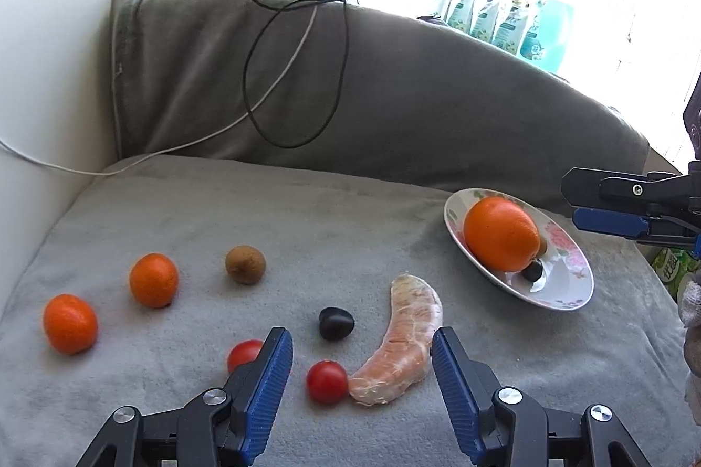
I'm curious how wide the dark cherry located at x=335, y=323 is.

2.3 cm

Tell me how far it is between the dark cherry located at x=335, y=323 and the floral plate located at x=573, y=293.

23.4 cm

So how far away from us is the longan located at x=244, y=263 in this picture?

21.1 cm

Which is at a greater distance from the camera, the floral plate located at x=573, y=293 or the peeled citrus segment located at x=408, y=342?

The floral plate

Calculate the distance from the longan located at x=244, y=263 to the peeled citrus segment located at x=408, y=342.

12.1 cm

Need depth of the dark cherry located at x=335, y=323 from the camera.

20.3 cm

